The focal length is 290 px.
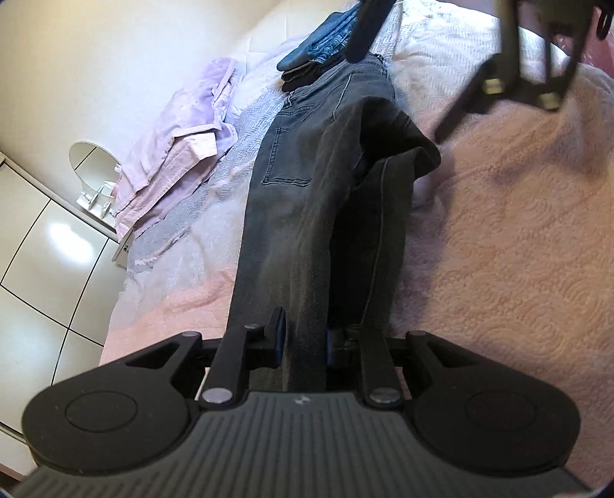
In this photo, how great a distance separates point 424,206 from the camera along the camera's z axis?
0.197m

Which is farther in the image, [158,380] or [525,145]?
[525,145]

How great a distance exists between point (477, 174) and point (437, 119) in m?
0.087

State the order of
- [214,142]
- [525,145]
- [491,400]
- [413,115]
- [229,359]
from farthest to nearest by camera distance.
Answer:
[214,142], [413,115], [525,145], [229,359], [491,400]

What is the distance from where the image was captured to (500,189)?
0.501 feet

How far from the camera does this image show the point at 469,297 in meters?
0.143

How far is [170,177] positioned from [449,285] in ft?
2.737

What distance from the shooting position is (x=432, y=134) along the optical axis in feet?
0.730

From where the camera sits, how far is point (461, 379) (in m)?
0.062

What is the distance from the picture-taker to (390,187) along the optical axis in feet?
0.527

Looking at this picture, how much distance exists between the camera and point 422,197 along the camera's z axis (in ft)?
0.660

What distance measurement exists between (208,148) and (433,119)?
25.03 inches

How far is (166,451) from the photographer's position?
4.1cm

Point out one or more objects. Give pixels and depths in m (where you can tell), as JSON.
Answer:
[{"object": "bed", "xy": [517, 249], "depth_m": 0.130}, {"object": "jeans", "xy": [307, 199]}]

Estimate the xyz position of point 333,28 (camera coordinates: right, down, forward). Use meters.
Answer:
(0.060, -0.490, 0.493)

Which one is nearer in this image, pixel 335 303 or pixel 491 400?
pixel 491 400

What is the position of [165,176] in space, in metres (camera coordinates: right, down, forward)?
(-0.437, -0.224, 0.783)

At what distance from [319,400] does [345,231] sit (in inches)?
4.66
